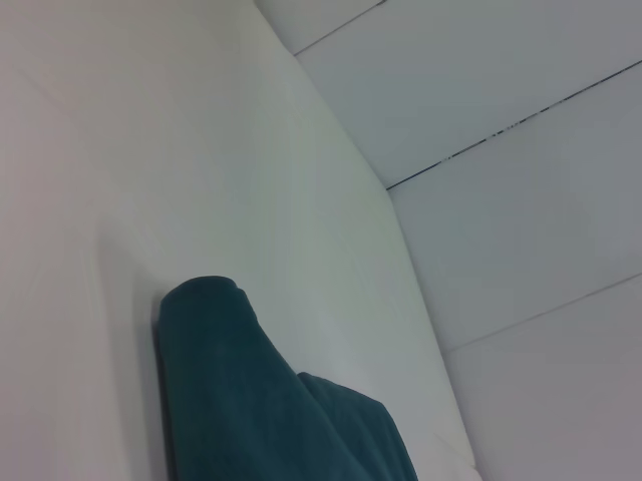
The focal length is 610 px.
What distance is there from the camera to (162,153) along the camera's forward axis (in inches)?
16.59

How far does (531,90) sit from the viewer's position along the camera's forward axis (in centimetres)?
106.7

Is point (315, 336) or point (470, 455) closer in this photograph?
point (315, 336)

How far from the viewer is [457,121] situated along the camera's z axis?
1.111 meters

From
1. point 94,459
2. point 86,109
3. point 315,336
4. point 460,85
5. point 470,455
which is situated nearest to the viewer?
point 94,459

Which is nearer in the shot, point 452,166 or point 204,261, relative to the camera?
point 204,261

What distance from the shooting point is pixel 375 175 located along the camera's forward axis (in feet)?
3.930

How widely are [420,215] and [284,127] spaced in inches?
19.40

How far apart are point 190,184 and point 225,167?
0.079 meters

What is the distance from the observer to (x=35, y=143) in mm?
304

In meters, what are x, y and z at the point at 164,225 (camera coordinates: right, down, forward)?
(-0.093, -0.012, 0.381)

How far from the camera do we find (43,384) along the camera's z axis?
0.242 meters

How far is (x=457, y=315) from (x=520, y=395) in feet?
0.561

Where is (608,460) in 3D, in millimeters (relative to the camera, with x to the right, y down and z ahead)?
(379, 280, 796)

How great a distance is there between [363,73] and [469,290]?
0.403 meters

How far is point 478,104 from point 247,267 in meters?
0.754

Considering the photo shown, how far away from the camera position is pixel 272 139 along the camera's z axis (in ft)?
2.212

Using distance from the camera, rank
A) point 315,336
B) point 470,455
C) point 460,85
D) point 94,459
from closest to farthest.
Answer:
point 94,459 < point 315,336 < point 470,455 < point 460,85

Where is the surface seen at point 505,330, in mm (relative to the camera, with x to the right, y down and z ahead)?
(299, 135, 963)

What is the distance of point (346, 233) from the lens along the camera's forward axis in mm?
791

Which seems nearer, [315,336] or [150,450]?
[150,450]

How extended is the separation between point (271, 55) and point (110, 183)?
1.799 feet

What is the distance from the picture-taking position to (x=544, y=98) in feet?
3.531
